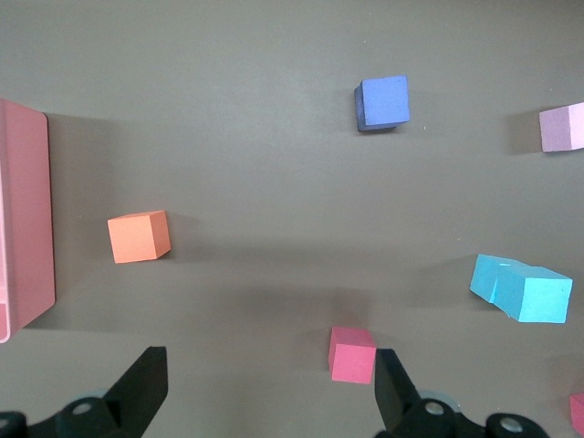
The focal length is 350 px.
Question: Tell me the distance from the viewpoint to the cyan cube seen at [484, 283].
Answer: Somewhere near 52.7 centimetres.

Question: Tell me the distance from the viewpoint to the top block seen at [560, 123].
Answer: Somewhere near 48.2 centimetres.

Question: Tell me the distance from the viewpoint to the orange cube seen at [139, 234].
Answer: Somewhere near 48.5 centimetres.

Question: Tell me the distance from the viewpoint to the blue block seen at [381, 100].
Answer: Somewhere near 46.2 centimetres.

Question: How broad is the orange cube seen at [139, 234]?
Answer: Probably around 8.1 centimetres.

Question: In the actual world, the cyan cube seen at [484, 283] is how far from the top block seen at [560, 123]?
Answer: My estimate is 24.6 centimetres.

